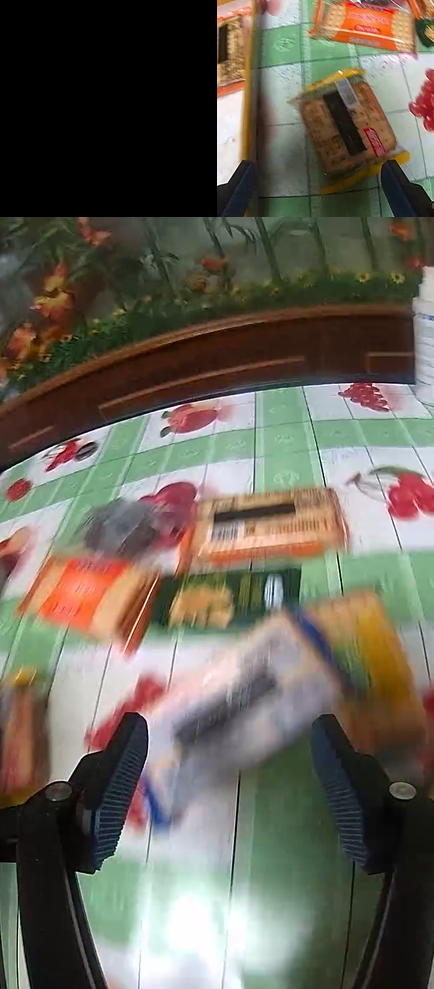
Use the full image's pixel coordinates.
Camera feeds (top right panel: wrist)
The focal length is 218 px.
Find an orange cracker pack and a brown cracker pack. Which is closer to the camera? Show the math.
Orange cracker pack: pixel (364, 25), depth ≈ 21.3 cm
Brown cracker pack: pixel (350, 129), depth ≈ 17.1 cm
Compare the depths: 17.1 < 21.3
Closer: brown cracker pack
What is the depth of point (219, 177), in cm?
17.7
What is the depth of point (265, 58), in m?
0.228
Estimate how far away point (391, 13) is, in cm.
22.0
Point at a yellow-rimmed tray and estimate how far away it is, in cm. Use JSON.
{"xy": [250, 73], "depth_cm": 17.3}
